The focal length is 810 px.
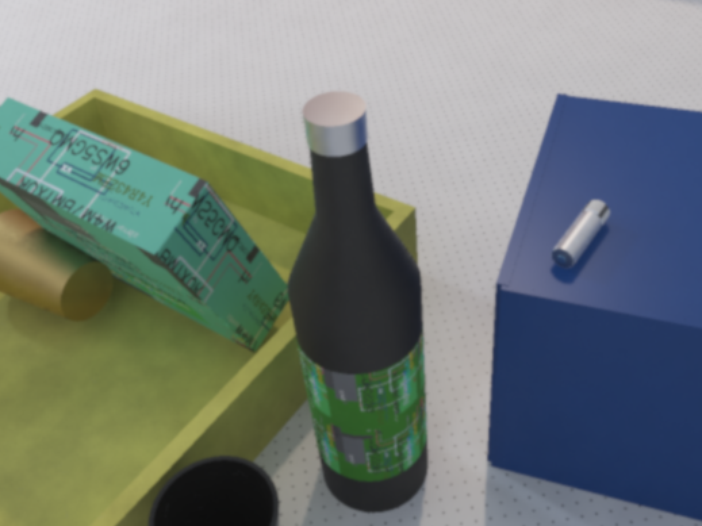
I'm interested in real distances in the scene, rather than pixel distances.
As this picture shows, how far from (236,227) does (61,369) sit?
0.217 metres

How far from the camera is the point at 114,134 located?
86.7cm

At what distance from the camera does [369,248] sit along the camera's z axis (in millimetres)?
417

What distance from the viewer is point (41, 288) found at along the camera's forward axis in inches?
26.23

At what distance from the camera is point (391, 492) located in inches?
21.41

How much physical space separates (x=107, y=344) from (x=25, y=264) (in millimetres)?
94

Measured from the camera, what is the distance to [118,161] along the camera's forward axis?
560 millimetres

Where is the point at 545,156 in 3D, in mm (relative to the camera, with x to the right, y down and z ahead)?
(130, -71, 536)

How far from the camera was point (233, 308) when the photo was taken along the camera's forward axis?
0.607m

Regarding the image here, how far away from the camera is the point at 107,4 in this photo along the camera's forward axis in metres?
1.179

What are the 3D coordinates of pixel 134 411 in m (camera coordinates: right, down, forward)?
(-0.168, 0.115, 0.634)

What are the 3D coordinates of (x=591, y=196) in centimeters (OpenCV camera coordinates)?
(15.1, -4.2, 50.3)

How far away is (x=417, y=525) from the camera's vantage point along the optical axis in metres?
0.549

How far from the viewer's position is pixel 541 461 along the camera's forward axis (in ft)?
1.806
